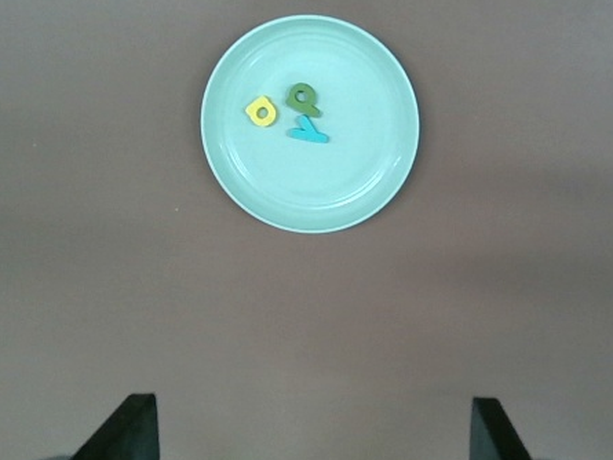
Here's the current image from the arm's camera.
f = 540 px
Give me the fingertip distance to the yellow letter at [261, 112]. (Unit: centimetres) About 37.8 centimetres
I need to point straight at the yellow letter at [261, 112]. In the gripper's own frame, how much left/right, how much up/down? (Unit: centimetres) Left by 7.4 centimetres, up by 11.7 centimetres
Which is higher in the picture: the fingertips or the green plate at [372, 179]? The green plate at [372, 179]
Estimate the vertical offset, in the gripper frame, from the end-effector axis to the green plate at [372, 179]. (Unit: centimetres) Up by 5.3 centimetres
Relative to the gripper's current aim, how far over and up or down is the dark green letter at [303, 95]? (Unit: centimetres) Left by 3.3 centimetres, up by 13.2 centimetres
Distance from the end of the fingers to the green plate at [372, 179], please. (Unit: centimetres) About 36.4 centimetres
